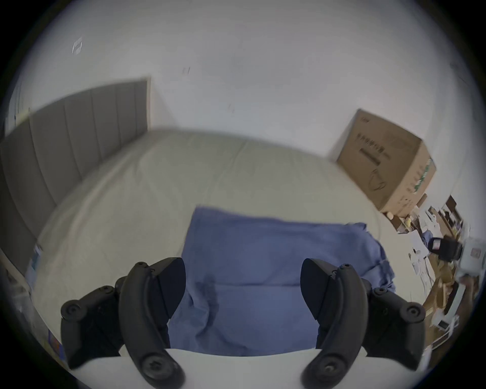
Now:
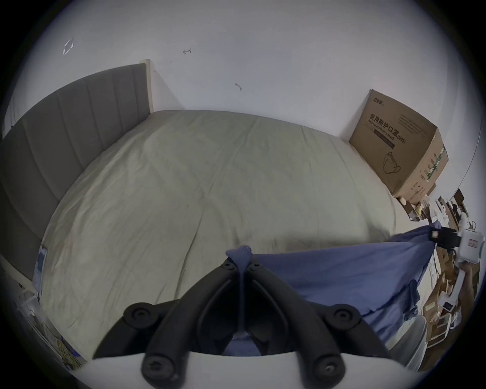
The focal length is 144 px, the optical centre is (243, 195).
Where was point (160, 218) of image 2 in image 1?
[152, 230]
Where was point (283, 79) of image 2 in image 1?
[273, 102]
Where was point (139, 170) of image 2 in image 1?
[135, 185]
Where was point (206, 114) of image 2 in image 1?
[199, 134]
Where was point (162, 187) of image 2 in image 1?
[155, 202]
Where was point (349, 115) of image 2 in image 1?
[337, 136]
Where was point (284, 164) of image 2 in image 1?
[269, 185]
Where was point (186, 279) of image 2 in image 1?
hidden
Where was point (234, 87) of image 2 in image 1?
[227, 109]
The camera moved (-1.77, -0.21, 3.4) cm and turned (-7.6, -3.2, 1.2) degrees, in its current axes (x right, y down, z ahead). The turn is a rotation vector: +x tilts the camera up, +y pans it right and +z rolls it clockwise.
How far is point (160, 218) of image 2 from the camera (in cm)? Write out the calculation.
Match in image 1: (152, 230)
Lens distortion: too large to triangulate
Depth ~ 26.6 cm
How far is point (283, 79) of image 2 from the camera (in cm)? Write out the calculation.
Match in image 1: (273, 102)
Lens distortion: too large to triangulate
Depth ~ 65.3 cm
